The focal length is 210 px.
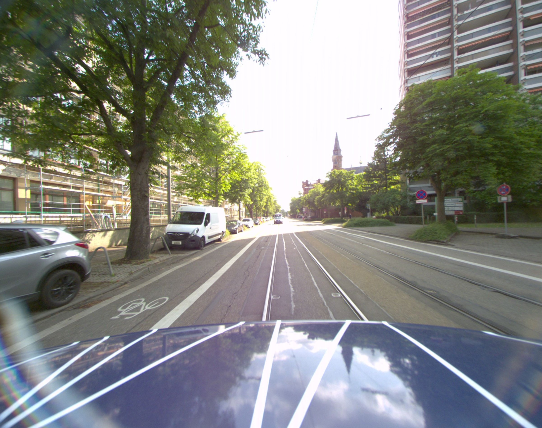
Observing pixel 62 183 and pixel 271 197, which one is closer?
pixel 62 183

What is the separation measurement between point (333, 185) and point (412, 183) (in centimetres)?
1352

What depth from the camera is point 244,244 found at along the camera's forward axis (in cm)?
1320

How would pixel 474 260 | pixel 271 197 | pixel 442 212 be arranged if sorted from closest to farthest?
pixel 474 260, pixel 442 212, pixel 271 197

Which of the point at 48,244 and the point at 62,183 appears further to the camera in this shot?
the point at 62,183

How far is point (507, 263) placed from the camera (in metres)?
6.67

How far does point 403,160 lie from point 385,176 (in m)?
20.6

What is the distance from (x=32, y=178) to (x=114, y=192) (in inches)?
291

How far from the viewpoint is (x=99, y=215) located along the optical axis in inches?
844

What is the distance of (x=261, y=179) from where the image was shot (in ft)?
122

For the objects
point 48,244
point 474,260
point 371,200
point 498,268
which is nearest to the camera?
point 48,244

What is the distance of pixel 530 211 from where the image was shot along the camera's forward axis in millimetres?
19393

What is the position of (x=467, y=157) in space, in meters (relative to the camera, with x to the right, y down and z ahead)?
(11.73, -3.38, 11.83)

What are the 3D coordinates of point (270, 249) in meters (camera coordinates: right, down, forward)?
(0.02, 1.81, 10.53)

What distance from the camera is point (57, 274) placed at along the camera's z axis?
417 centimetres

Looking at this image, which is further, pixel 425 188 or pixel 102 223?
pixel 425 188

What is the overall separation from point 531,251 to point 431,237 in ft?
11.8

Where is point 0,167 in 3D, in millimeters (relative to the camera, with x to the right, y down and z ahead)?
(-17721, -3056, 14380)

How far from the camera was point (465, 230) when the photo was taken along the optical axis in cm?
1215

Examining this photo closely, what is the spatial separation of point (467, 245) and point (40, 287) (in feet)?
47.1

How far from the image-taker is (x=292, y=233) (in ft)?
67.2

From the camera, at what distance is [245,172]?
16.9 m

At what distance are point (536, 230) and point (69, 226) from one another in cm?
3589
